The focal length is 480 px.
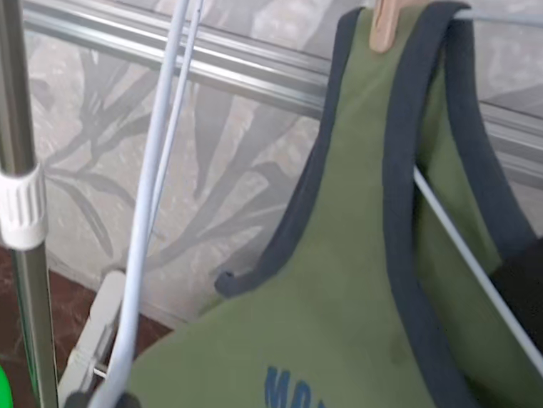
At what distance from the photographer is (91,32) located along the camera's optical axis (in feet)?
1.202

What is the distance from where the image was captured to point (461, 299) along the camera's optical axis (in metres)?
0.247

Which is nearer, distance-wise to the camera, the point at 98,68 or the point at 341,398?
the point at 341,398

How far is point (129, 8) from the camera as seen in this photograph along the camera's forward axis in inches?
14.57

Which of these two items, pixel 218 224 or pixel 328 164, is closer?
pixel 328 164

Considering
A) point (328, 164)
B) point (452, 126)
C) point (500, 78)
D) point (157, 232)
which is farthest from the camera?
point (157, 232)

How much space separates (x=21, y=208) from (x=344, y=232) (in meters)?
0.180

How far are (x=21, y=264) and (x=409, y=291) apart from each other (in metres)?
0.199

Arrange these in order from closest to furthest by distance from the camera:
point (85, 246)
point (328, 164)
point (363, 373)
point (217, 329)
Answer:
point (363, 373) < point (328, 164) < point (217, 329) < point (85, 246)

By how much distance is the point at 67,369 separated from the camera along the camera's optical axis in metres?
0.530

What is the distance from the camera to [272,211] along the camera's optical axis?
20.37 inches

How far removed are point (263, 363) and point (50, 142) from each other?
0.320 metres

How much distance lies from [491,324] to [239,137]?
0.269 meters

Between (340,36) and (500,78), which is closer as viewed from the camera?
(340,36)

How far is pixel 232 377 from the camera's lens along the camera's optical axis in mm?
416

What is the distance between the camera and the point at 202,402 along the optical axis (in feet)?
1.469

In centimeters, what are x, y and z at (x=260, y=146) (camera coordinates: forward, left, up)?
(46.6, 1.3, 4.9)

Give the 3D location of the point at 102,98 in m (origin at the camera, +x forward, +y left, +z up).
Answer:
(0.458, 0.166, 0.098)

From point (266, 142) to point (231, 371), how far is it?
0.185m

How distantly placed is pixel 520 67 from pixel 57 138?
1.347 ft

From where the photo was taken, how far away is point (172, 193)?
0.531m

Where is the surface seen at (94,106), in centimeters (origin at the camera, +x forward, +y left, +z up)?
(46.6, 17.7, 9.1)

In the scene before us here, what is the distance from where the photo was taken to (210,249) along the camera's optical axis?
57.6 cm
